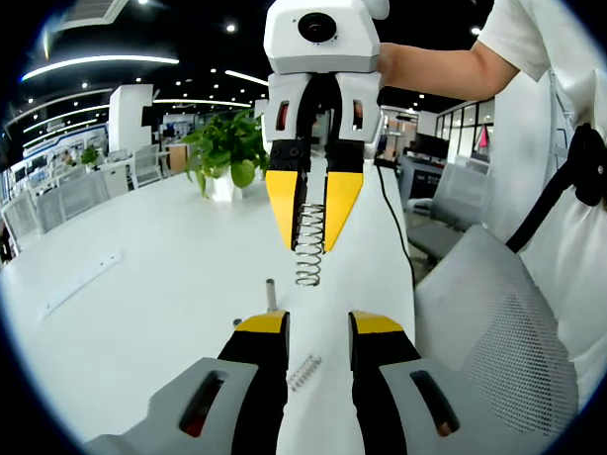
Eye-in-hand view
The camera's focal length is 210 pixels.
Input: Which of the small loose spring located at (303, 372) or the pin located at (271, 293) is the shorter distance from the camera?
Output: The small loose spring
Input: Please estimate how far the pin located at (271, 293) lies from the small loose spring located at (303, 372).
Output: Roughly 109 mm
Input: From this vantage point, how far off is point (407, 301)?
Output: Roughly 299 mm
